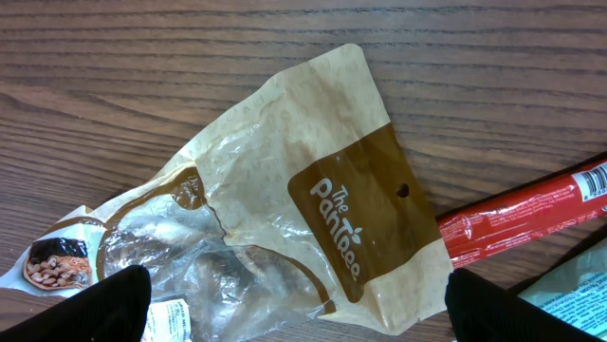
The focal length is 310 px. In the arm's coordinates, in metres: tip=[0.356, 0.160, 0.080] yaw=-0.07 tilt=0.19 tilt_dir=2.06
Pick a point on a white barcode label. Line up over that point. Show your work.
White barcode label: at (591, 180)
Where the gripper would land: (311, 215)
Offset right in the image ≈ 0.134 m
Offset up in the image ≈ 0.015 m
Image right, in the arm's axes = (cos(yaw), sin(yaw)) = (cos(-0.07), sin(-0.07)) = (0.998, -0.070)
Image up, in the arm's axes = (-sin(yaw), cos(yaw)) = (0.070, 0.998)
Move = offset right * image right + offset up * image up = 0.134 * (0.998, -0.070) + 0.015 * (0.070, 0.998) = (0.135, 0.006) m
New position = tip + move = (0.356, 0.160) + (0.135, 0.006) = (0.491, 0.166) m
Distance to move = sqrt(0.135^2 + 0.006^2) = 0.135 m
Lined up already (within 0.02 m)? 0.135 >= 0.02, so no
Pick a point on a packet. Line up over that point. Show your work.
Packet: at (277, 228)
Where the gripper would land: (311, 215)
Offset right in the image ≈ -0.016 m
Offset up in the image ≈ -0.009 m
Image right, in the arm's axes = (cos(yaw), sin(yaw)) = (cos(-0.07), sin(-0.07)) = (0.998, -0.070)
Image up, in the arm's axes = (-sin(yaw), cos(yaw)) = (0.070, 0.998)
Move = offset right * image right + offset up * image up = -0.016 * (0.998, -0.070) + (-0.009) * (0.070, 0.998) = (-0.017, -0.008) m
New position = tip + move = (0.356, 0.160) + (-0.017, -0.008) = (0.339, 0.152) m
Distance to move = sqrt((-0.017)^2 + (-0.008)^2) = 0.019 m
Lined up already (within 0.02 m)? 0.019 < 0.02, so yes
